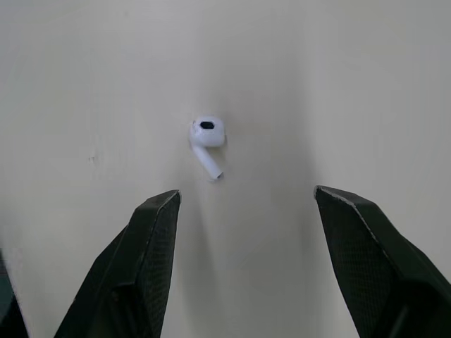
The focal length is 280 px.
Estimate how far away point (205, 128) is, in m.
0.126
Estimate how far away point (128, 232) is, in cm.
7.0
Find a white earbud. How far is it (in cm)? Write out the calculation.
Position in the image: (207, 133)
Endpoints: (207, 116), (207, 171)
Size in pixels = 171 - 116 = 55 px
Real size ~ 2.5 cm
Depth = focal length * real size / size in pixels = 280 * 2.5 / 55 = 12.7 cm
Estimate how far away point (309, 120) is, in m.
0.130
